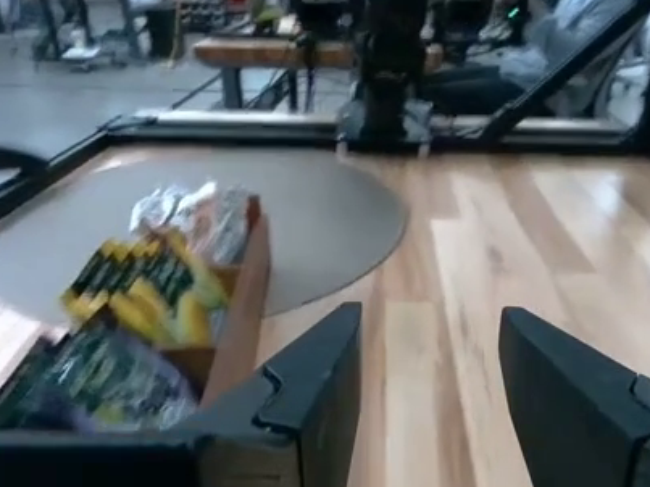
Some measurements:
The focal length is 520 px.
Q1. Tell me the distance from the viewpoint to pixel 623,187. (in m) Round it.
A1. 0.52 m.

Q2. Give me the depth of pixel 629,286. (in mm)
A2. 363 mm.

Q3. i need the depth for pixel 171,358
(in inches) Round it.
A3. 10 in.

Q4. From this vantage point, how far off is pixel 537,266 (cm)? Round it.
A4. 39 cm.

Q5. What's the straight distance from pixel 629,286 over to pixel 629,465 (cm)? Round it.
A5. 36 cm.

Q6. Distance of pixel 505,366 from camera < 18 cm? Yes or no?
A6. Yes.

